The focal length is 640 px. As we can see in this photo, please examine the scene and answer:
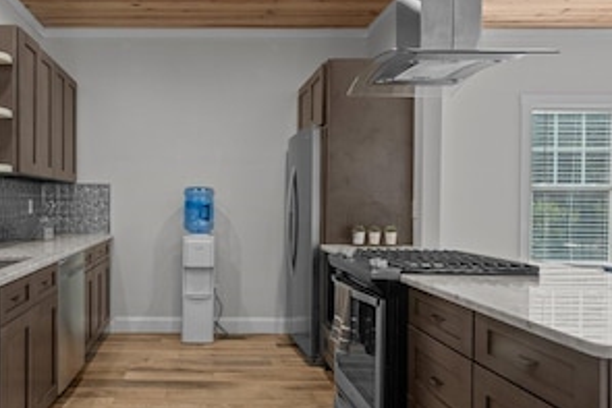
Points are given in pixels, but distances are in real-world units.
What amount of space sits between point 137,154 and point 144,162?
0.09 m

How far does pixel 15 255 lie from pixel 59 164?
4.86 ft

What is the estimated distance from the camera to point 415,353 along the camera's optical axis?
2717mm

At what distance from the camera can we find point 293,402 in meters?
3.73

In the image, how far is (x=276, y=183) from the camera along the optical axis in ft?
18.4

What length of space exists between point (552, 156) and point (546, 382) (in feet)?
14.3

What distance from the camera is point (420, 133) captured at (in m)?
4.87

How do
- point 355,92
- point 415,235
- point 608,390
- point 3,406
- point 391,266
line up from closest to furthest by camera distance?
point 608,390 → point 3,406 → point 391,266 → point 355,92 → point 415,235

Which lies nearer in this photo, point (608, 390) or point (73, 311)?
point (608, 390)

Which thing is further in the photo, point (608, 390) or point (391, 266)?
point (391, 266)

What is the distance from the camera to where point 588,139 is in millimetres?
5874

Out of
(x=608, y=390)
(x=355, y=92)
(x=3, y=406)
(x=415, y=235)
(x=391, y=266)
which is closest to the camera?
(x=608, y=390)

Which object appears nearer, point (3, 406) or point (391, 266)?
point (3, 406)

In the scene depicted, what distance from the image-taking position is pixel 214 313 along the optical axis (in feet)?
17.9

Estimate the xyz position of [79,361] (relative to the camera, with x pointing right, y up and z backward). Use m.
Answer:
(-1.45, -1.01, -3.93)

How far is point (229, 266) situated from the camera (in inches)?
218

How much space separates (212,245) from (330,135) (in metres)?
1.27

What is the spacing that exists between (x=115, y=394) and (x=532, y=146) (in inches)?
157

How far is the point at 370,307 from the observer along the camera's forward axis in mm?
2908

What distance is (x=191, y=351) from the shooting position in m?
4.84

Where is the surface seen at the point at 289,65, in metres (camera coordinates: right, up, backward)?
(-0.17, 1.21, -5.62)

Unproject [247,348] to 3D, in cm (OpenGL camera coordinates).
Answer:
(-47, -113, -499)

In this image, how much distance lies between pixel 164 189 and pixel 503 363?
13.0 feet
